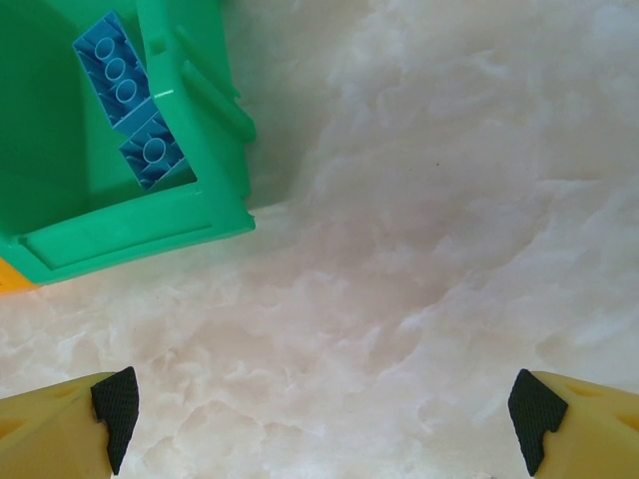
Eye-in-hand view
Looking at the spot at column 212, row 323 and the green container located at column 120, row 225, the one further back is the spot at column 212, row 323.
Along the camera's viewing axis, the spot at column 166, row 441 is 7.8 in out.
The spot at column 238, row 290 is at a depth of 7.8 in.
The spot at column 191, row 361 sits 7.9 in from the camera.
